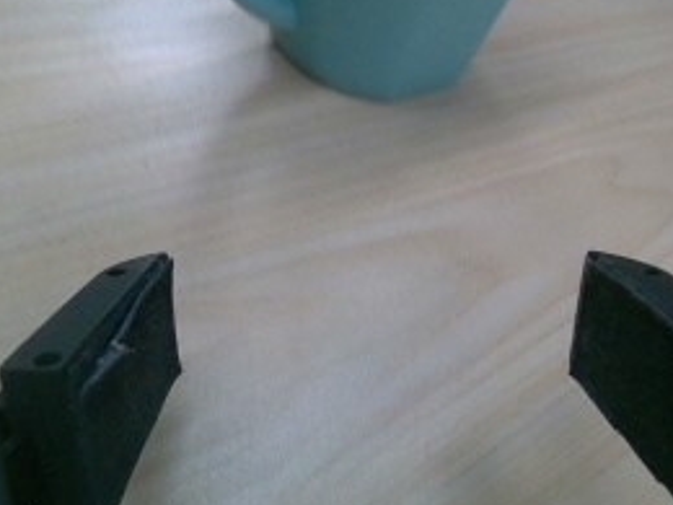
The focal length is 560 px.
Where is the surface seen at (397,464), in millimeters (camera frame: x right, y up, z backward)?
(13, -44, -118)

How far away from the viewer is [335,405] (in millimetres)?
122

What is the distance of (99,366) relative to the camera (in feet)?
0.229

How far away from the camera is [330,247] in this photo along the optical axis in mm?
145

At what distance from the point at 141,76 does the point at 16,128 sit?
0.038 m

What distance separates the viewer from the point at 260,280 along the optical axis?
0.135 m

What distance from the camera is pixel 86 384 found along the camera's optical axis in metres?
0.066

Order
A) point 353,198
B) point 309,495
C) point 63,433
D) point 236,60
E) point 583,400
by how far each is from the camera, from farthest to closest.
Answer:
1. point 236,60
2. point 353,198
3. point 583,400
4. point 309,495
5. point 63,433

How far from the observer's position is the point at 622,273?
8.9 cm

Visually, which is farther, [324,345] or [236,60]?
[236,60]

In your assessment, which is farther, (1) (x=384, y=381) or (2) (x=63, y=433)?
(1) (x=384, y=381)

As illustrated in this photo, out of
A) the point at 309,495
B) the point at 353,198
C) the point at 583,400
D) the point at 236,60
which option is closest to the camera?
the point at 309,495

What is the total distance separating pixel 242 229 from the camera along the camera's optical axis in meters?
0.142

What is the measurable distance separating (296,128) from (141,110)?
44 millimetres

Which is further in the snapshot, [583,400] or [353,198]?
[353,198]

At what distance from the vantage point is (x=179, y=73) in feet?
0.551

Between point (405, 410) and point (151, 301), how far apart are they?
6.5 cm

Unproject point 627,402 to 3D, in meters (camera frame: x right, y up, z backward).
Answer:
(0.044, -0.023, -0.086)

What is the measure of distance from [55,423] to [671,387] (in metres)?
0.078

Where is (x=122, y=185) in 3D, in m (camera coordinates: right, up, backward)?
(-0.055, 0.017, -0.142)

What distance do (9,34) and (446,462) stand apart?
168 millimetres

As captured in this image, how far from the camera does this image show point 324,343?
0.425 feet

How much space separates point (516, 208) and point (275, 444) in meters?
0.098
